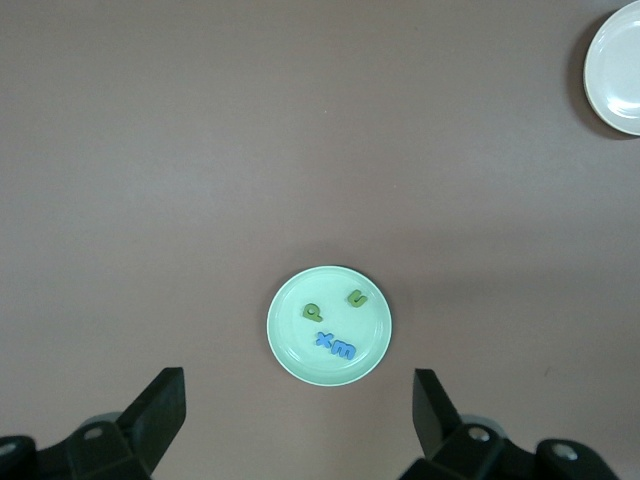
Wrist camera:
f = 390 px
The green plate at (290,355) lies at roughly 643 millimetres from the camera.
Measured across, the green plate at (290,355) comes to 202 millimetres.
The vector from the green plate at (290,355) to the cream plate at (615,70) has a length of 678 millimetres.
